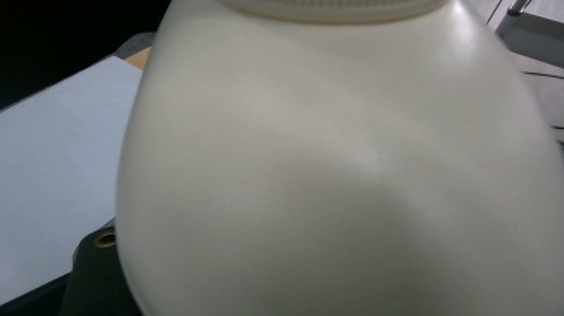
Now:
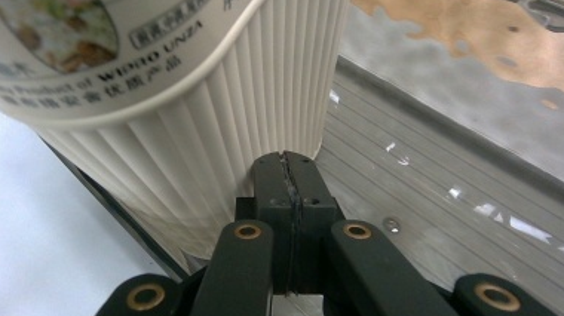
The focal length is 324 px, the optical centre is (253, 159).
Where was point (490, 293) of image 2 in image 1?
on the gripper
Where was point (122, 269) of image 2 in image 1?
out of view
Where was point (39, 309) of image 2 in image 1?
out of view
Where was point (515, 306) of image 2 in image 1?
on the gripper
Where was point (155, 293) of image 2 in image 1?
on the gripper
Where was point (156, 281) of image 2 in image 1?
on the gripper
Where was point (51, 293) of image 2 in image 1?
out of view
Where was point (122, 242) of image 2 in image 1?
out of view
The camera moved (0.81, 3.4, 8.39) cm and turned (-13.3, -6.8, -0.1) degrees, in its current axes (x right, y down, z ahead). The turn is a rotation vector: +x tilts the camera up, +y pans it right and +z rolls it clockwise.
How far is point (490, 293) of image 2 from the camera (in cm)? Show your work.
In image 1: it moves with the camera, so can't triangulate
Depth ~ 5.6 cm
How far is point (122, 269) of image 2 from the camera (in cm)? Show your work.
In image 1: out of view, so can't triangulate
Depth ~ 15.3 cm
